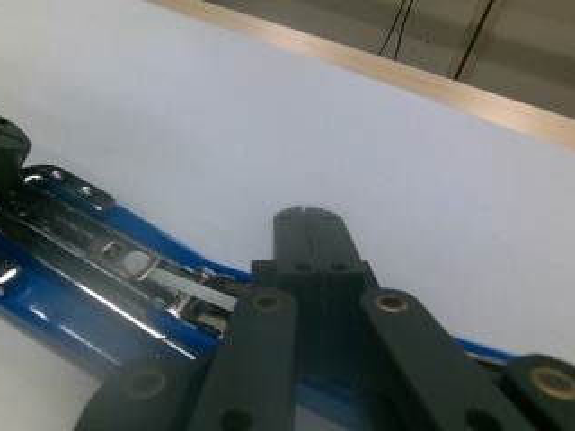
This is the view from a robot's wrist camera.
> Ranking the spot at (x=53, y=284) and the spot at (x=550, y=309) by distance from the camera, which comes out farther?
The spot at (x=550, y=309).
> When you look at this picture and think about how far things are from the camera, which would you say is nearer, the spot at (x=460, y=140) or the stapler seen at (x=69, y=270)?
The stapler seen at (x=69, y=270).
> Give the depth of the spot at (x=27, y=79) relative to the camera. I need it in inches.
9.5 in.
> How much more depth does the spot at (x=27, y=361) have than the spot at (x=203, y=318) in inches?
1.2 in.
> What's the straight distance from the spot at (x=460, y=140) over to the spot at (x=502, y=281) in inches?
4.3 in.
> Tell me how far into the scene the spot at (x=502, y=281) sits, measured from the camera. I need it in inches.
6.8 in.
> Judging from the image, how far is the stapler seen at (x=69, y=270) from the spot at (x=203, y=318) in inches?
2.4 in.
